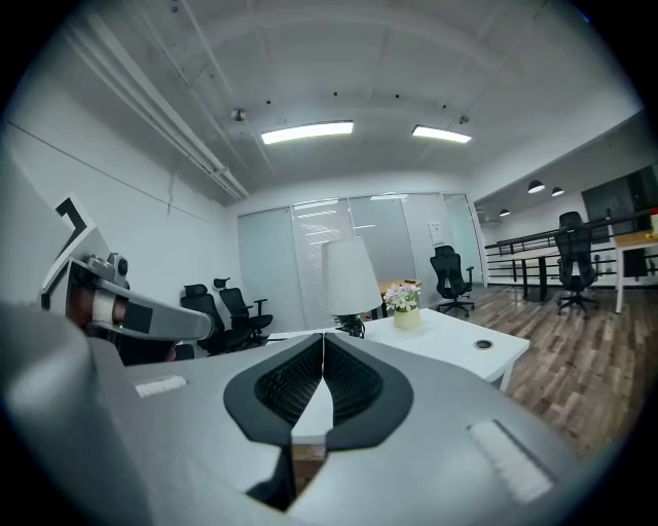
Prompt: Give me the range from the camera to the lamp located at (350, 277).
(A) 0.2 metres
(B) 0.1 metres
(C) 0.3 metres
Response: (C)

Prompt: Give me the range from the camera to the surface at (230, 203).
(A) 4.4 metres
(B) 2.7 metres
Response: (B)

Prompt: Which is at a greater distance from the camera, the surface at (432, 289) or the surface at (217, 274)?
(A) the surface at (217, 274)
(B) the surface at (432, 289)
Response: (B)

